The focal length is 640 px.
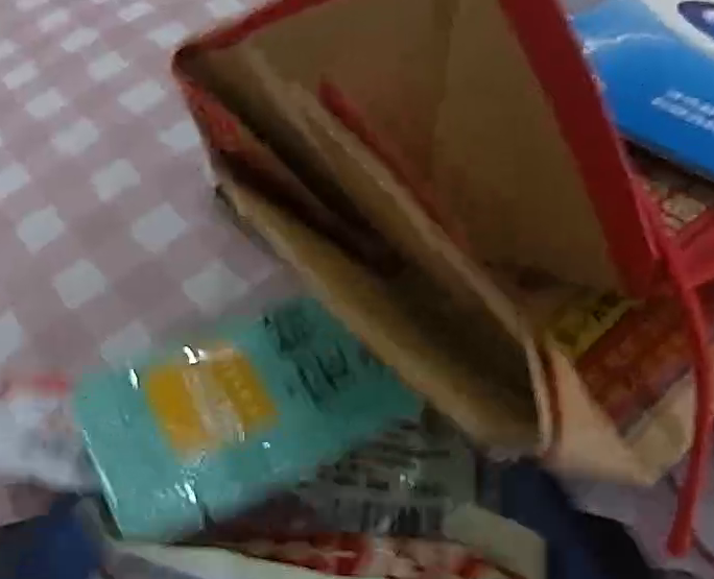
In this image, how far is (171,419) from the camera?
0.307 ft

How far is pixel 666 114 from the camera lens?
0.094 metres

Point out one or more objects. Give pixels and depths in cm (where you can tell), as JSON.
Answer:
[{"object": "open red cardboard box", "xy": [426, 183]}, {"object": "teal packet", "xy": [217, 423], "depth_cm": 9.4}, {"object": "red-and-white wrapper", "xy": [363, 563], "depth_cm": 10.0}]

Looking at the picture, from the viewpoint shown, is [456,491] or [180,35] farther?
[180,35]

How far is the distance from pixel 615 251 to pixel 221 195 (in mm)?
112

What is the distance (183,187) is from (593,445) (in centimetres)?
12.6

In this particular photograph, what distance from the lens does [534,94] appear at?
0.063 m

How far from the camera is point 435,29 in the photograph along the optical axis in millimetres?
63

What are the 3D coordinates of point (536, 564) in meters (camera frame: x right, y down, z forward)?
(0.030, 0.044, 0.095)

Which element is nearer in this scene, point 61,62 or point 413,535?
point 413,535

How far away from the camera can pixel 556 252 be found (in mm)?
76

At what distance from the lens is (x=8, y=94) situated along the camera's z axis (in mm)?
185

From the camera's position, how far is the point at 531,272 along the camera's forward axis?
0.081 metres

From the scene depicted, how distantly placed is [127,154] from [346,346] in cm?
10.2

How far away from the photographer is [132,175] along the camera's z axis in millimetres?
164

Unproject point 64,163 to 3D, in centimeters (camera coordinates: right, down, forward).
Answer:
(-8.3, -3.7, 16.7)

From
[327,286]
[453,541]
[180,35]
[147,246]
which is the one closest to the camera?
[327,286]
